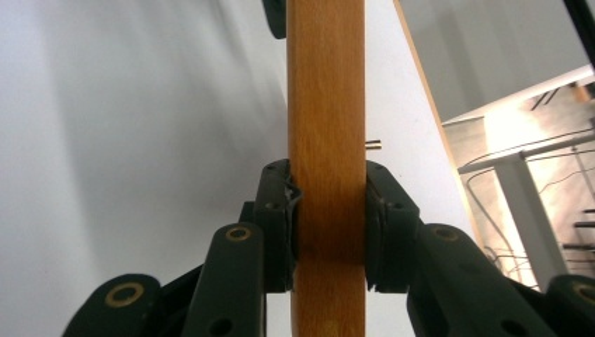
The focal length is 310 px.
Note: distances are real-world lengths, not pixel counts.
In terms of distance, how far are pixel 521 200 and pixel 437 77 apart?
29.32 inches

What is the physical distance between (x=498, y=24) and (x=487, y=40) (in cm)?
7.3

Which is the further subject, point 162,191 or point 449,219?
point 449,219

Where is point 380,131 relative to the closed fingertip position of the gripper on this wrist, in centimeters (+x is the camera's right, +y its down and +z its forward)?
(8.8, -4.9, 24.1)

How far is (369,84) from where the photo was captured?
364 mm

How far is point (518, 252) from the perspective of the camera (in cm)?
196.8

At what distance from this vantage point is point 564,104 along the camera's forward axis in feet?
11.208

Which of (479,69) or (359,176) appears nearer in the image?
(359,176)

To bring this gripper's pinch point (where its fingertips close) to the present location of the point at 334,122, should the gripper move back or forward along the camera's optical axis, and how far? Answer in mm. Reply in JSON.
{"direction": "back", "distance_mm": 24}

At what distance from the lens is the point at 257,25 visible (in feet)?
0.914

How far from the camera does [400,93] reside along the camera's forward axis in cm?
40.3

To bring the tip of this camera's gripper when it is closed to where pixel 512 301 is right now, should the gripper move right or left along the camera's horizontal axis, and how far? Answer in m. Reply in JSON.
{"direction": "right", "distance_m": 0.028}

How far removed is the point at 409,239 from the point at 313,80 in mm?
50

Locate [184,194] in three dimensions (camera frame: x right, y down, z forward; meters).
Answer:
(-0.074, 0.017, 0.201)

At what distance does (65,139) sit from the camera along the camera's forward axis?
16.9cm

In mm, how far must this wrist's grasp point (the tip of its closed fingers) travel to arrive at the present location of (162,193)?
124

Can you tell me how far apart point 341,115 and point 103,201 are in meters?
0.153

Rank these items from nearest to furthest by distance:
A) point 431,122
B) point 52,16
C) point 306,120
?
point 306,120
point 52,16
point 431,122

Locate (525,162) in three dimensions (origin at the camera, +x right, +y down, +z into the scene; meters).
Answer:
(1.061, -0.027, 1.406)

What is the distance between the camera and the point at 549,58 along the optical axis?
129.0cm

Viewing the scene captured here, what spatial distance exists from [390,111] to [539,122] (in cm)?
359.0

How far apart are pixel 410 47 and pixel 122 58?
0.405m

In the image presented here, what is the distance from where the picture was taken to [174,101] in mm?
214

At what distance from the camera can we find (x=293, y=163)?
0.089 m

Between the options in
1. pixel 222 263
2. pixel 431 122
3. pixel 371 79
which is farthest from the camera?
pixel 431 122

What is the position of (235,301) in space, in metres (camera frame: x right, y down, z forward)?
(-0.011, 0.023, 0.053)
